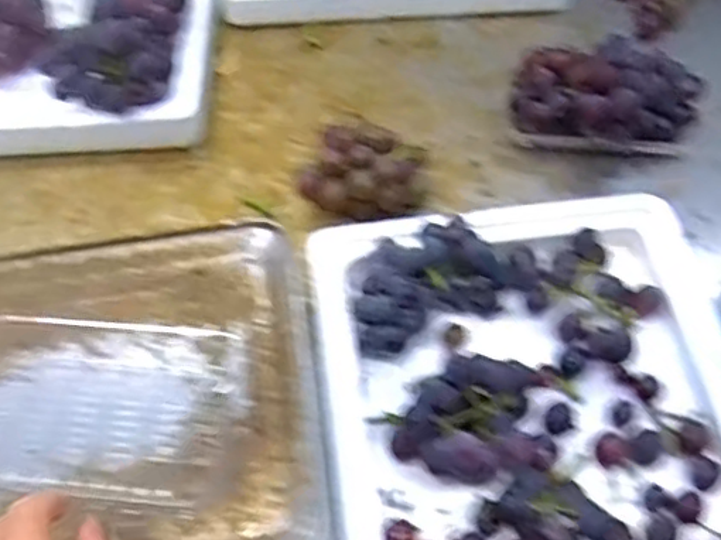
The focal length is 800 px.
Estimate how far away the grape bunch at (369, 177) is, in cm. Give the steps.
Edge pixels: (296, 179), (426, 179)
Actual span ≈ 11.6 cm
Span in pixels = 426 − 296 = 130 px
Distance from the camera = focal length × actual span ÷ span in pixels = 800 × 11.6 ÷ 130 = 71.4 cm
